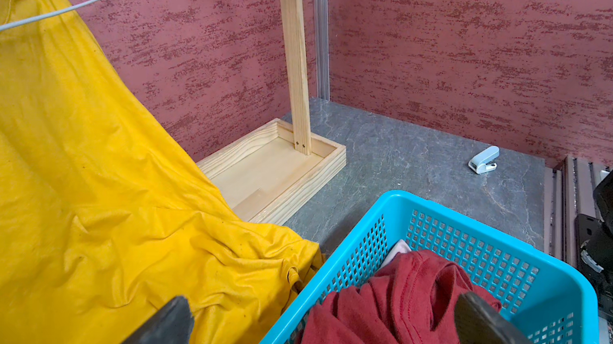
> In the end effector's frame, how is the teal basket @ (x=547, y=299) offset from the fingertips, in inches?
right by 11.1 inches, down by 8.5 inches, forward by 6.4 inches
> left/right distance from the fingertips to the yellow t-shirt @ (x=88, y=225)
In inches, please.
left by 11.2 inches
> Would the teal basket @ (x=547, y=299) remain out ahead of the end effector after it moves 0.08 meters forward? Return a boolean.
true
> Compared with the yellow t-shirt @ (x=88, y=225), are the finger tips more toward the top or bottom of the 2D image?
bottom
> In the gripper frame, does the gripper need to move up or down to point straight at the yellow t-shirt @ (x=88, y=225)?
down
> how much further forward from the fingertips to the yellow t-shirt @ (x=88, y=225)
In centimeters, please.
approx. 19.4 centimeters
